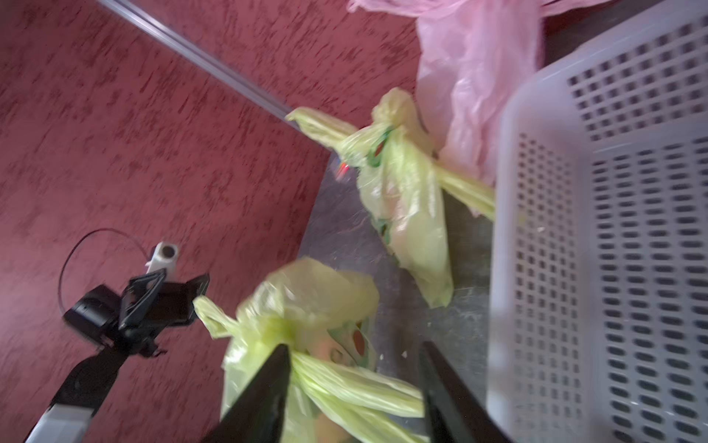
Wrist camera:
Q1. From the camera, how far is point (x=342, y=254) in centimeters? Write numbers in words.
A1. Sixty centimetres.

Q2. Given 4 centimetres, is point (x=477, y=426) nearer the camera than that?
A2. No.

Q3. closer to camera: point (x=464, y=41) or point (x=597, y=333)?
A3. Point (x=597, y=333).

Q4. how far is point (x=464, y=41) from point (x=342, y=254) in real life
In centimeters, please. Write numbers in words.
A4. Forty-four centimetres.

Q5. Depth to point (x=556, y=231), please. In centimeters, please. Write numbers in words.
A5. Twenty-four centimetres.

